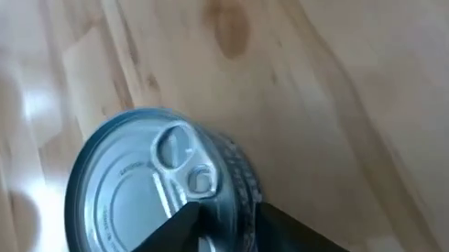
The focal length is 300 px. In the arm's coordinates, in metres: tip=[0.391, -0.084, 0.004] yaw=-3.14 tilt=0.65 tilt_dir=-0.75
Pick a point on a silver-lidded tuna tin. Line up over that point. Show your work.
Silver-lidded tuna tin: at (155, 204)
Going straight down, the gripper lands at: (231, 218)
Gap right in the image ≈ -0.027 m
Gap up in the image ≈ 0.004 m
Image right, in the arm's axes = (cos(yaw), sin(yaw)) = (cos(-3.14), sin(-3.14)) = (-1.000, -0.002)
Image up, in the arm's axes = (-sin(yaw), cos(yaw)) = (0.002, -1.000)
Move = gap right × image right + gap up × image up = -0.027 × (-1.000, -0.002) + 0.004 × (0.002, -1.000) = (0.027, -0.004) m
Target = tip + move = (0.391, -0.084) + (0.027, -0.004) = (0.418, -0.088) m
Distance to move = √(0.027² + (-0.004)²) = 0.027 m
Already lined up (within 0.02 m)? 0.027 ≥ 0.02, so no
